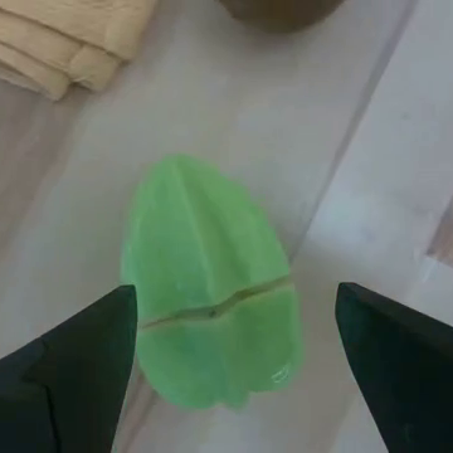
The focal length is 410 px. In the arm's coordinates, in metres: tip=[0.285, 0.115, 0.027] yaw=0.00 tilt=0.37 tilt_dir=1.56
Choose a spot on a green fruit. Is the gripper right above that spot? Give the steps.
Green fruit: at (210, 302)
Spot straight below the gripper: (237, 297)
Offset right in the picture ≈ -0.008 m
Offset up in the picture ≈ -0.001 m
Picture right, in the arm's axes = (cos(yaw), sin(yaw)) = (cos(0.00), sin(0.00)) = (1.000, 0.000)
Picture up, in the arm's axes = (-sin(yaw), cos(yaw)) = (0.000, 1.000)
Move = offset right × picture right + offset up × picture up = -0.008 × (1.000, 0.000) + (-0.001) × (0.000, 1.000) = (-0.008, -0.001) m
New position = tip + move = (0.285, 0.115) + (-0.008, -0.001) = (0.277, 0.114) m
Length of the move = √((-0.008)² + (-0.001)²) = 0.008 m
Lined up (within 0.02 m)? 0.008 < 0.02, so yes
